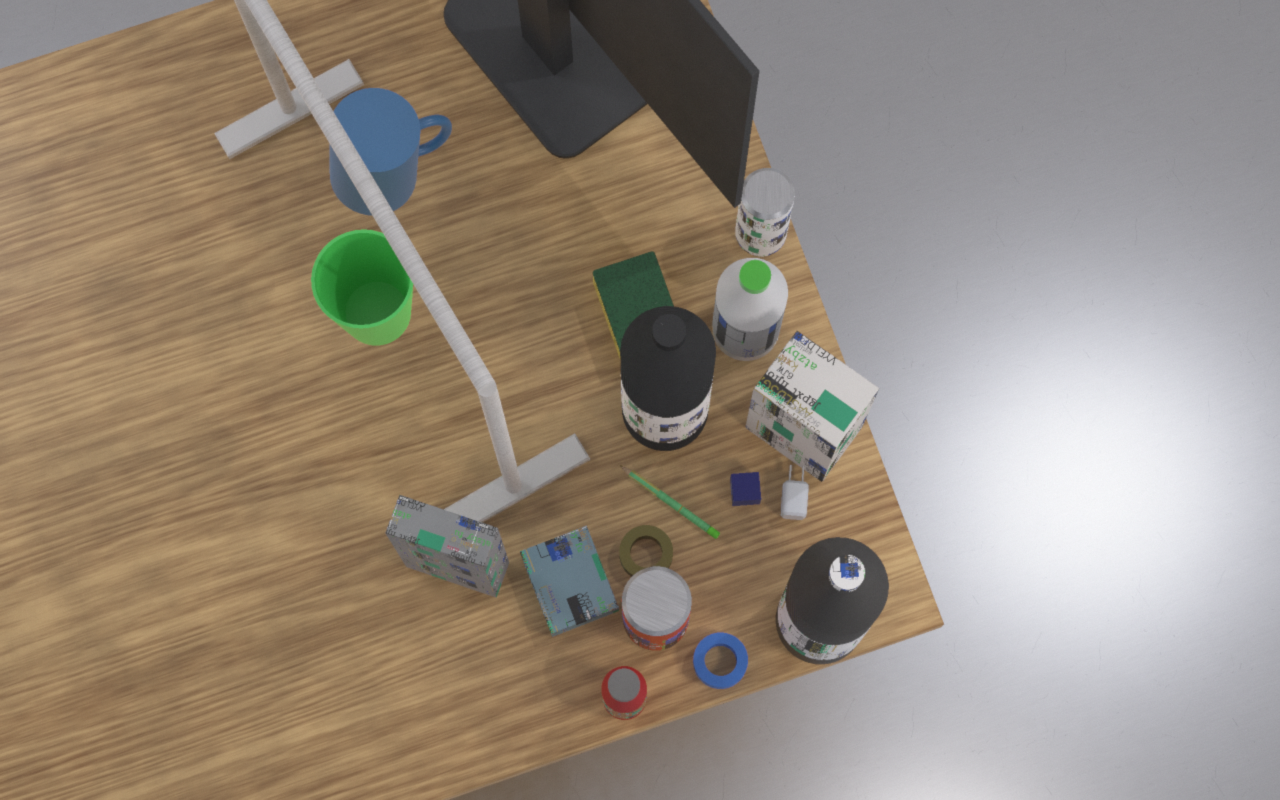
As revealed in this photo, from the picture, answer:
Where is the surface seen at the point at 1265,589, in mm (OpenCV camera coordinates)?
(834, 253, 3085)

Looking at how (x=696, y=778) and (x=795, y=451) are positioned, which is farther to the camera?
(x=696, y=778)

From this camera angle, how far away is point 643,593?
85.78 inches

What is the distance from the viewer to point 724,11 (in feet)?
10.730

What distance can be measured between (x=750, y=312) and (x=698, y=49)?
318mm

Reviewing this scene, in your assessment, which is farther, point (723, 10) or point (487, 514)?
point (723, 10)

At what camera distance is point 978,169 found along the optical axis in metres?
3.218

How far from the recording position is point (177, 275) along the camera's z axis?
93.52 inches

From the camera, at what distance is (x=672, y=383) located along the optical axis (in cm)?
209.2

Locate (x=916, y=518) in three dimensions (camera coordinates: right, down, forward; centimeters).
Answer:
(37.1, 15.9, 310.6)

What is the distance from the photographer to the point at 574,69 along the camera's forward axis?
95.12 inches

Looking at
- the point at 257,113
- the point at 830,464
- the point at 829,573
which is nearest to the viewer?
the point at 829,573

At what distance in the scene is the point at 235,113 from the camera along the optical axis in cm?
241.5

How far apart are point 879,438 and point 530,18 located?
1008 mm

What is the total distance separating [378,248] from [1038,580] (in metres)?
1.346

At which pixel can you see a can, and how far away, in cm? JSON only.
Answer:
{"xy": [764, 212], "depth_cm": 225.1}

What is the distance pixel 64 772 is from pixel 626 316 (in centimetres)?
71.1

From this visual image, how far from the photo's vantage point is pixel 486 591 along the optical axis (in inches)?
89.69
